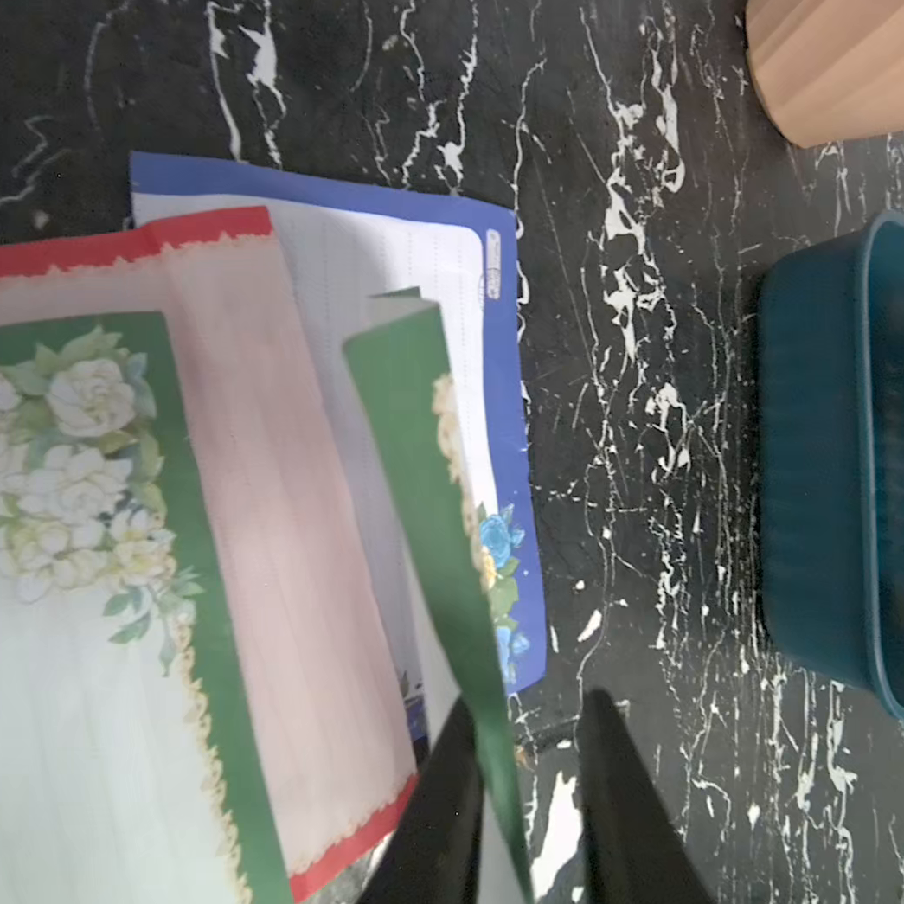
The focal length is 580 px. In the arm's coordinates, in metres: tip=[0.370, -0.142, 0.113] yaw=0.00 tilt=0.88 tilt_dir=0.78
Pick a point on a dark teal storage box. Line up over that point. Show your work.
Dark teal storage box: pixel (863, 369)
Where the gripper would land: (330, 616)
Offset right in the picture ≈ 0.233 m
Offset up in the picture ≈ 0.080 m
Picture right, in the arm's axes = (cos(yaw), sin(yaw)) = (cos(0.00), sin(0.00)) = (1.000, 0.000)
Picture up, in the arm's axes = (-sin(yaw), cos(yaw)) = (0.000, 1.000)
Move = offset right × picture right + offset up × picture up = 0.233 × (1.000, 0.000) + 0.080 × (0.000, 1.000) = (0.233, 0.080) m
Target = tip + move = (0.370, -0.142) + (0.233, 0.080) = (0.603, -0.062) m
Distance to move = √(0.233² + 0.080²) = 0.246 m
Lined up to begin with (within 0.02 m)? 0.246 ≥ 0.02, so no
